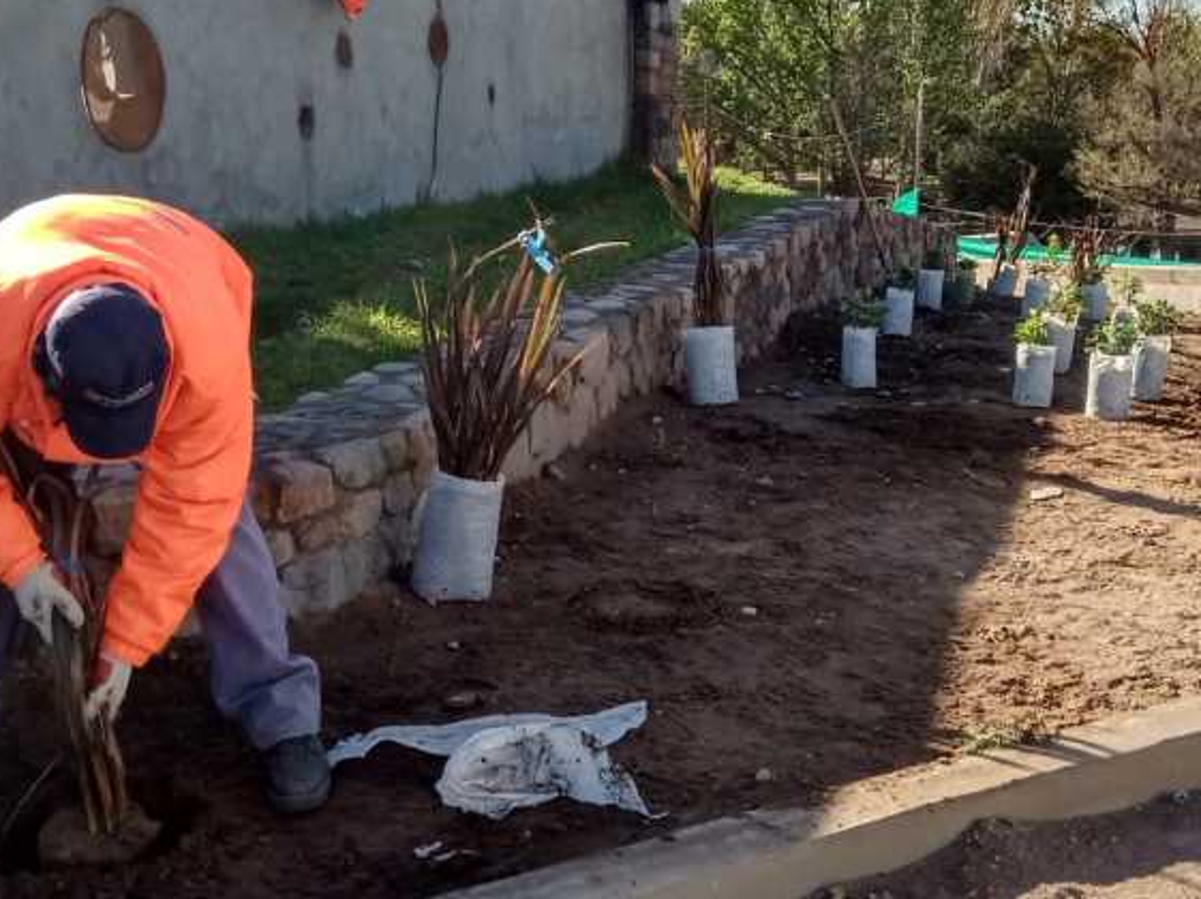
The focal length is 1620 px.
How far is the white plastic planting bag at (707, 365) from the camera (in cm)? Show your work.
Endpoints: (708, 325), (712, 405)
Actual size ~ 33.9 cm
Size in pixels = sqrt((712 - 708)**2 + (405 - 325)**2) = 80 px
Depth = focal length * actual size / size in pixels = 1620 * 33.9 / 80 = 686.5 cm
